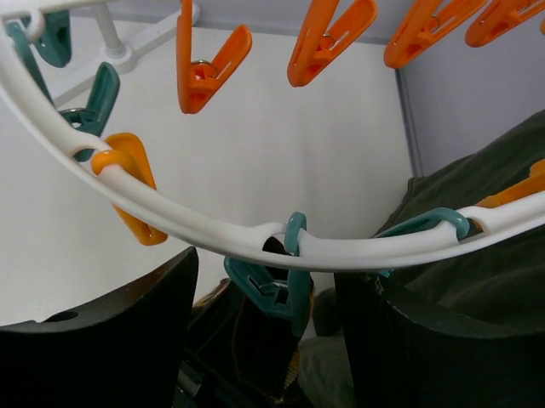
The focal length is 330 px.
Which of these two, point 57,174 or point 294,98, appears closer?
point 57,174

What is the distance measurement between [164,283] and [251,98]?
0.578 metres

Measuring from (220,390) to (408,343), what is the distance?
5.91 inches

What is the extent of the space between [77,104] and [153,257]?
31.0 centimetres

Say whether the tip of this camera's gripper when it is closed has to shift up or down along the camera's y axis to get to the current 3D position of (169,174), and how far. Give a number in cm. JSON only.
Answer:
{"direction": "up", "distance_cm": 7.5}

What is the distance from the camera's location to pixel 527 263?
21.2cm

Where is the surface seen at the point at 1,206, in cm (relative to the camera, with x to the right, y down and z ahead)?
(-41.8, -0.1, 50.8)

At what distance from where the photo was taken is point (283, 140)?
612 millimetres

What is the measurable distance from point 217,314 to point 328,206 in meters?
0.392

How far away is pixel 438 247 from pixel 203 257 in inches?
18.20

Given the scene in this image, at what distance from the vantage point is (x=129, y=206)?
0.092m

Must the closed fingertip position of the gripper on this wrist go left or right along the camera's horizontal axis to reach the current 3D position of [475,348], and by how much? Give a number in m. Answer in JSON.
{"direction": "right", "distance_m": 0.033}

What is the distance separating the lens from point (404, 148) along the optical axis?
2.107 ft

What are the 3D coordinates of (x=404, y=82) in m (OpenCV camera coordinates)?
(0.278, -0.262, 0.699)

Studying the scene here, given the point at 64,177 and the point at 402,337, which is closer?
the point at 402,337

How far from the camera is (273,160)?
597 mm

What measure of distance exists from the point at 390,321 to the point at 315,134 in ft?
1.872

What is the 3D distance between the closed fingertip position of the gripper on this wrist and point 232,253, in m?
0.056

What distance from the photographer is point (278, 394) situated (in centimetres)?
16.8

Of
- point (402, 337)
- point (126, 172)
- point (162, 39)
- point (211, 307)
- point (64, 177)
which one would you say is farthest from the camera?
point (162, 39)

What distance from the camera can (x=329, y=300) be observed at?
46.2cm

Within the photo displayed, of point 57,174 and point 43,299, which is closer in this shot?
point 43,299

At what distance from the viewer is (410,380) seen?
2.73 inches

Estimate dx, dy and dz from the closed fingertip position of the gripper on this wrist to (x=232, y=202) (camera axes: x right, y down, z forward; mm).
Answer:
(-64, -27, 412)

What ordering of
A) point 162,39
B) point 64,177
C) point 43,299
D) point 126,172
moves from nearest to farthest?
1. point 126,172
2. point 43,299
3. point 64,177
4. point 162,39

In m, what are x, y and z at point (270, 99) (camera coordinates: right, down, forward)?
(-0.004, -0.207, 0.638)

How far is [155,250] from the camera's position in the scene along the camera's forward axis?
0.518 meters
